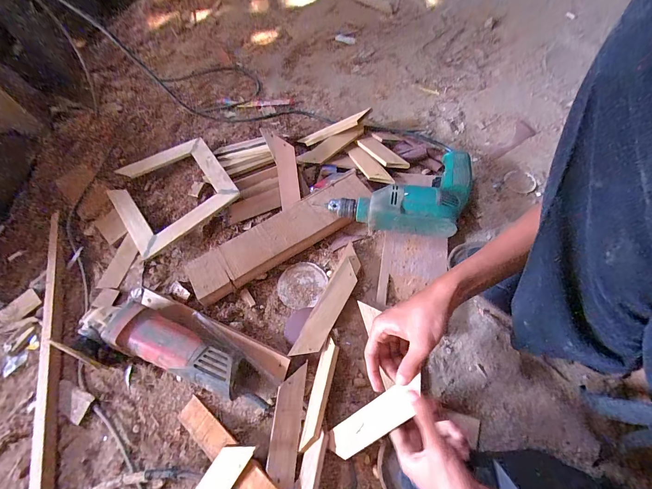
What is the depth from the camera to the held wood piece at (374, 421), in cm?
36.3
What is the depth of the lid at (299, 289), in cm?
52.0
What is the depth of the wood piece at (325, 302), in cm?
48.2
